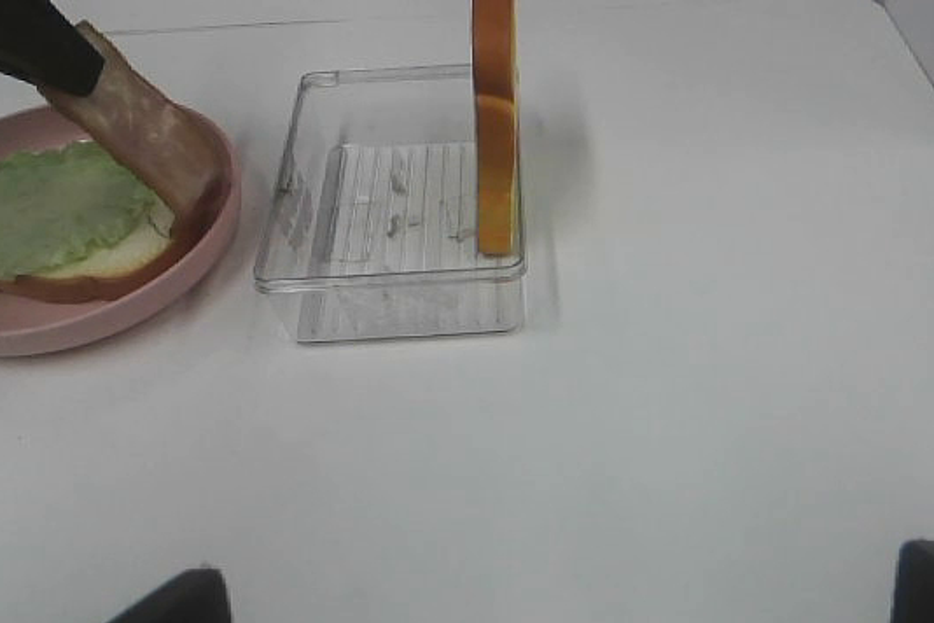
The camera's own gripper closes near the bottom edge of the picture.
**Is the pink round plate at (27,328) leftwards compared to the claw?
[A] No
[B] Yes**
B

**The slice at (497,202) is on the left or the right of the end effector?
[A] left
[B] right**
A

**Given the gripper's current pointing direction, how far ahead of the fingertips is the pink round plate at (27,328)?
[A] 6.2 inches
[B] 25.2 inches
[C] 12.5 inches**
C

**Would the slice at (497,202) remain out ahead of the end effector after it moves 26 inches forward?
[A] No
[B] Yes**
A

